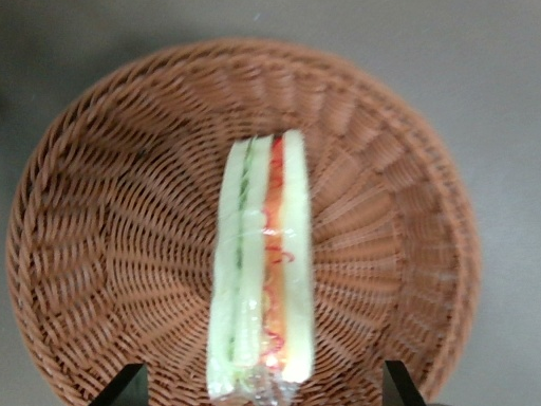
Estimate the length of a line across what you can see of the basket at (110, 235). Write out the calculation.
Physical size ≈ 28.9 cm
Edge pixels: (6, 247), (479, 247)
Apparent size = 479 - 6 = 473 px
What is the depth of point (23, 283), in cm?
24.9
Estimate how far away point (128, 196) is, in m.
0.28
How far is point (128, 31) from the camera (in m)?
0.28
